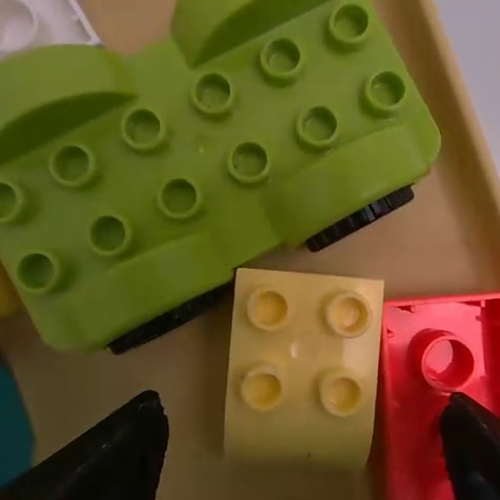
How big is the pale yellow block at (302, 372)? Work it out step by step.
Actual size ≈ 4.1 cm
Endpoints: (295, 461), (310, 274)
Size in pixels = sqrt((310 - 295)^2 + (461 - 274)^2) = 188 px
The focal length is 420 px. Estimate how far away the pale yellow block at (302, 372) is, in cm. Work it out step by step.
Depth = focal length * actual size / size in pixels = 420 * 4.1 / 188 = 9.2 cm
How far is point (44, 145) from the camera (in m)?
0.09
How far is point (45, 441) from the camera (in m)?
0.11
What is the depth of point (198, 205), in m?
0.09
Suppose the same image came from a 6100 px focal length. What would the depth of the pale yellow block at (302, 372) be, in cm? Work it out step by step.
Depth = focal length * actual size / size in pixels = 6100 * 4.1 / 188 = 133.0 cm
